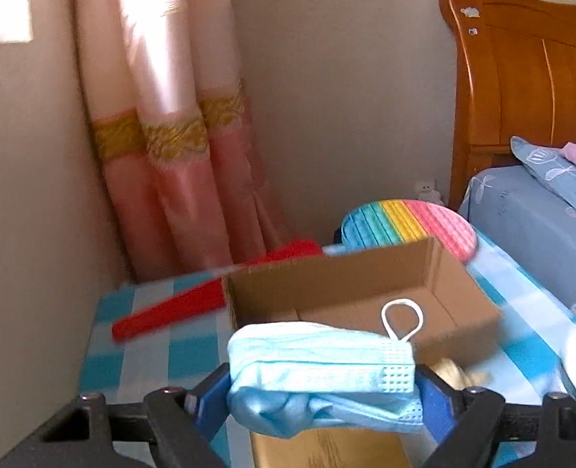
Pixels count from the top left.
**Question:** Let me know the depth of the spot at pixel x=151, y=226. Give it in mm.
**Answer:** 588

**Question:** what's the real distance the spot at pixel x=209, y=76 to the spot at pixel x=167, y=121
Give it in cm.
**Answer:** 13

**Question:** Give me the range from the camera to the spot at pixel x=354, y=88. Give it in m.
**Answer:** 1.07

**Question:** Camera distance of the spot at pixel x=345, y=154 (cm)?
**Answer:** 117

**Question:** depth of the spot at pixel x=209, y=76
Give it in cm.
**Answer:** 53

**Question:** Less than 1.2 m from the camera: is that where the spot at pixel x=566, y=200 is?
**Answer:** yep

